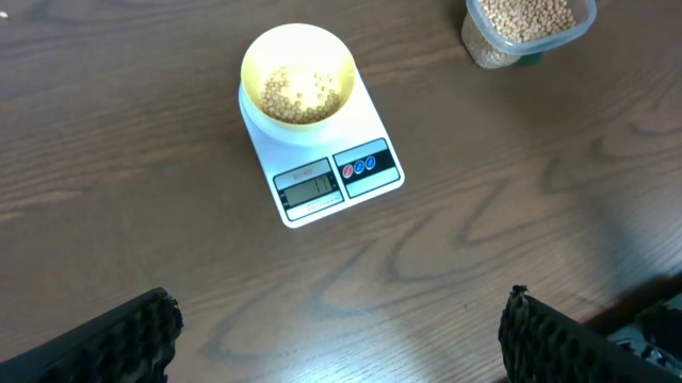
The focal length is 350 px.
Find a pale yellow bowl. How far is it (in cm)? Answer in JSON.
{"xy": [299, 46], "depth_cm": 38.2}
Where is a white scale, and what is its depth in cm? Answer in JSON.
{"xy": [327, 176], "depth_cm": 39.7}
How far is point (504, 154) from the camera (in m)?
0.45
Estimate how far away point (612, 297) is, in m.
0.41
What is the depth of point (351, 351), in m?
0.37
